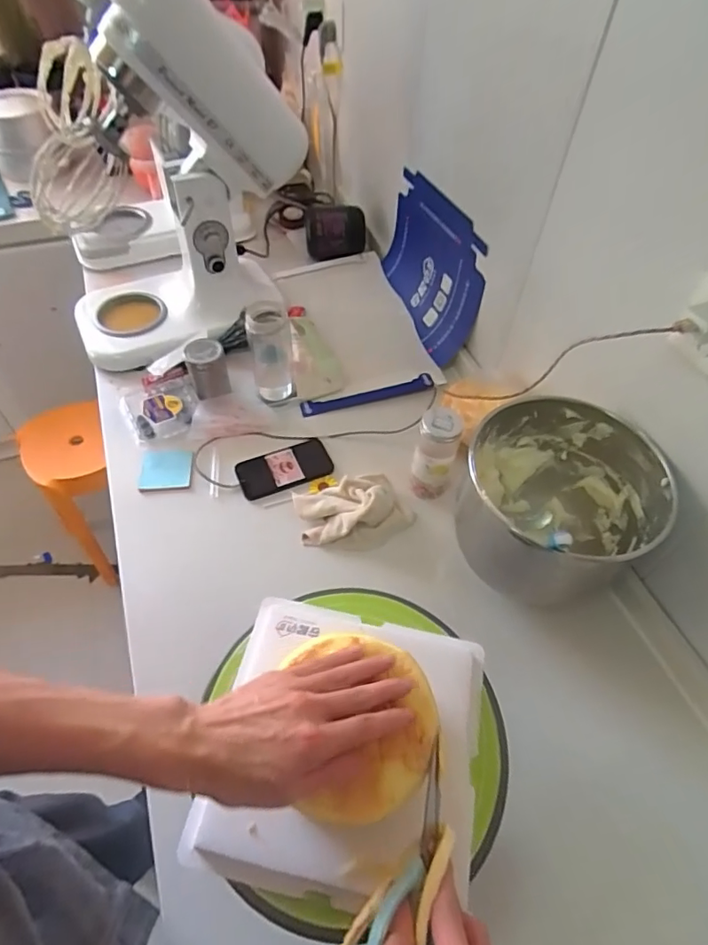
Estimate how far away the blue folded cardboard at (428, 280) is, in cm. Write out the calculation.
Opposite edges: (404, 169), (445, 368)
Real size ≈ 39.2 cm
Size in pixels = √((445 - 404)² + (368 - 169)²) = 203 px
Focal length ≈ 530 px
Distance from the camera = focal length · real size / size in pixels = 530 · 39.2 / 203 = 102.3 cm
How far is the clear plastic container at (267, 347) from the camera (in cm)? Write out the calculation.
Opposite edges: (264, 302), (277, 404)
Real size ≈ 17.0 cm
Size in pixels = √((277 - 264)² + (404 - 302)²) = 103 px
Distance from the camera = focal length · real size / size in pixels = 530 · 17.0 / 103 = 87.5 cm
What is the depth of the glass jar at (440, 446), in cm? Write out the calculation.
Opposite edges: (446, 407), (424, 499)
Real size ≈ 14.1 cm
Size in pixels = √((446 - 424)² + (499 - 407)²) = 95 px
Distance from the camera = focal length · real size / size in pixels = 530 · 14.1 / 95 = 78.7 cm
